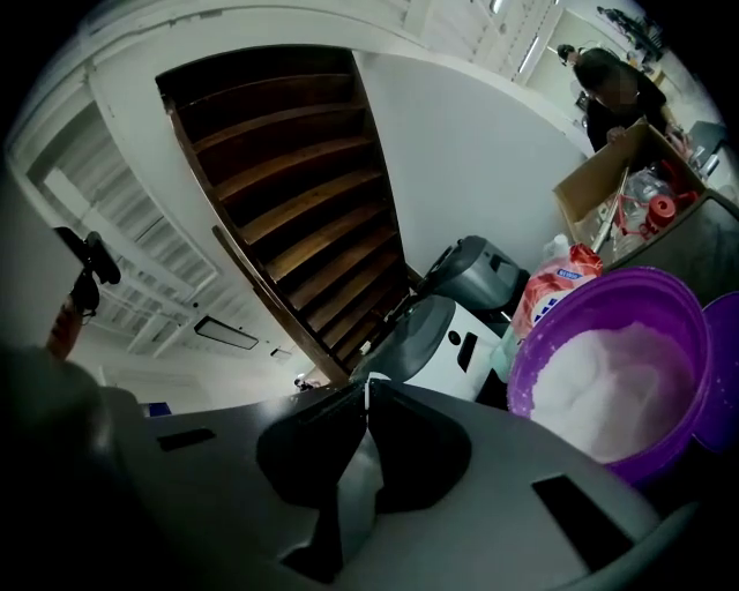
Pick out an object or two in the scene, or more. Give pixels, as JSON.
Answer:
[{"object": "tub", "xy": [613, 380]}]

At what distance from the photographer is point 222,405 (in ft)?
4.863

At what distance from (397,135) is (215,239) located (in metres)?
1.536

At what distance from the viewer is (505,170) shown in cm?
75.7

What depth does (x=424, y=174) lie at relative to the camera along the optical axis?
1.125m

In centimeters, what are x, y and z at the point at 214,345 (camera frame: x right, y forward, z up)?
(-228.3, 203.6, -76.1)

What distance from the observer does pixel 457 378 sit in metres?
0.474

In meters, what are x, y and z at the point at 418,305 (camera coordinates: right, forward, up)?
(0.186, 0.622, -0.039)

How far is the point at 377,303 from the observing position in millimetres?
1840

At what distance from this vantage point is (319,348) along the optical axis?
157.5 cm

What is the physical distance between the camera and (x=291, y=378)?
425.6 centimetres

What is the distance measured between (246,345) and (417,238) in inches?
103.86

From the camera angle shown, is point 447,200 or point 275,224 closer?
point 275,224

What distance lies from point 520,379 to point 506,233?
1.310 metres

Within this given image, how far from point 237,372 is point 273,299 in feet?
6.294

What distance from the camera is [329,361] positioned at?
1.546 m

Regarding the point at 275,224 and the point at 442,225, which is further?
the point at 442,225
